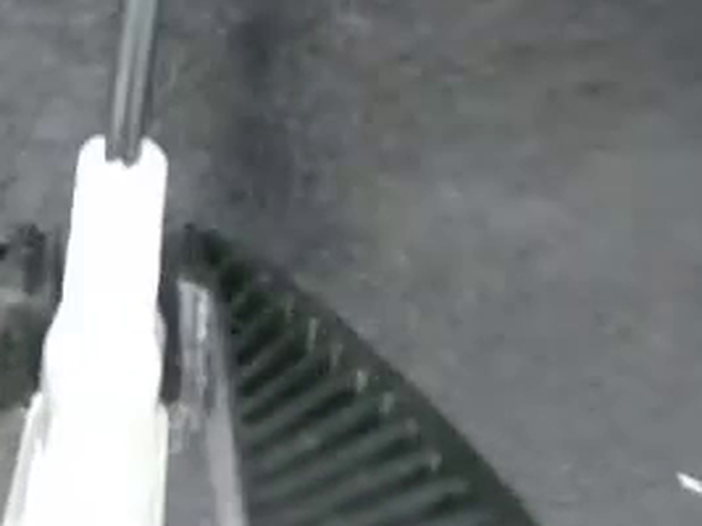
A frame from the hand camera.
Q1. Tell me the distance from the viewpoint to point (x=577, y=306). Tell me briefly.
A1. I'd estimate 6.0 inches.

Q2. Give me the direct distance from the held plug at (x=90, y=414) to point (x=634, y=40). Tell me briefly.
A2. I'd say 2.6 inches.

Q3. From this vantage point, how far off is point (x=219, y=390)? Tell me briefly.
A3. Around 4.3 inches.

